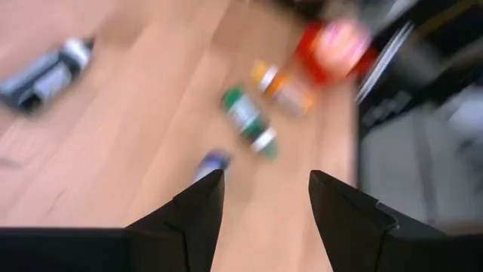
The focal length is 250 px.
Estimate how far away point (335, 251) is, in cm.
8.2
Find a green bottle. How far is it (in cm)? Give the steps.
Pixel: (259, 133)
Edge pixels: (227, 90), (275, 156)
Size in the image = √((275 − 227)² + (156 − 90)²) = 82 px
Actual size ≈ 12.4 cm
Depth = focal length × actual size ÷ size in the image = 250 × 12.4 ÷ 82 = 37.8 cm
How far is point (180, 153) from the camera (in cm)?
31.8
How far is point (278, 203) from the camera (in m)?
0.354
